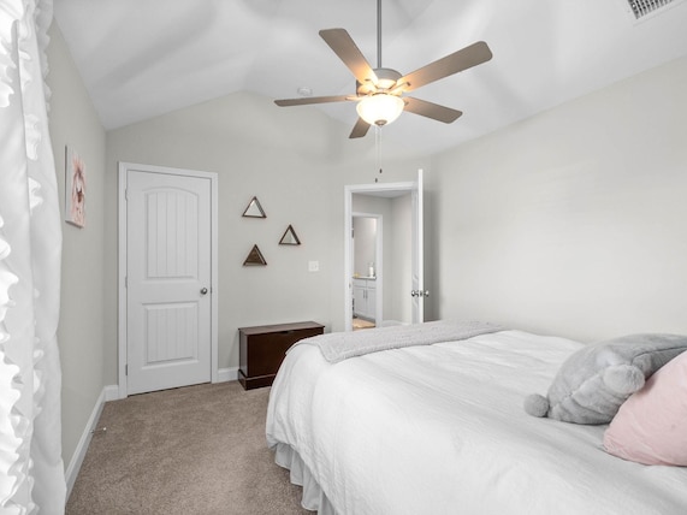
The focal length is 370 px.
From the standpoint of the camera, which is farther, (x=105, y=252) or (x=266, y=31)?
(x=105, y=252)

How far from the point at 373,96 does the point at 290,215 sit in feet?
7.12

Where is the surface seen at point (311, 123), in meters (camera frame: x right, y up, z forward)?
(-0.36, 1.48, 4.03)

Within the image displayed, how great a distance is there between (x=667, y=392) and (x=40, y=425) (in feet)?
5.67

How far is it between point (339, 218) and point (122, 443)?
2792 millimetres

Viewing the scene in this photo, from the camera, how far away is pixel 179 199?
3.45 m

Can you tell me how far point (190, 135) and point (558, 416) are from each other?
3578 mm

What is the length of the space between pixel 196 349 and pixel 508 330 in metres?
2.76

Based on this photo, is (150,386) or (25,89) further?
(150,386)

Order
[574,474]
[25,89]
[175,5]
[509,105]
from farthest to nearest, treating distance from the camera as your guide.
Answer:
[509,105]
[175,5]
[25,89]
[574,474]

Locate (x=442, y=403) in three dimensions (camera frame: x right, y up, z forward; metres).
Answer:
(0.34, -0.51, 1.26)

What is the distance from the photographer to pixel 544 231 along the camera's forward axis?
2886mm

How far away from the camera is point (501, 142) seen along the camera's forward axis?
327 cm

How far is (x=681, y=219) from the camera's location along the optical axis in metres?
2.11

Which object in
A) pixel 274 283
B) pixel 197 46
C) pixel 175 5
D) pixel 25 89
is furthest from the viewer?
pixel 274 283

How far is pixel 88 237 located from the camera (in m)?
2.48

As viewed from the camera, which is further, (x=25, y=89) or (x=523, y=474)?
(x=25, y=89)

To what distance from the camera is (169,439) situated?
2.46m

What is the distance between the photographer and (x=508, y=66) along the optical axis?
258 cm

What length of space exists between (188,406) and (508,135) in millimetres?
3555

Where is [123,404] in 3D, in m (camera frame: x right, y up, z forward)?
(-1.82, -1.22, 3.03)

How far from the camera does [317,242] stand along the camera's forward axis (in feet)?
13.4

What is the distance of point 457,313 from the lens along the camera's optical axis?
3.73 meters
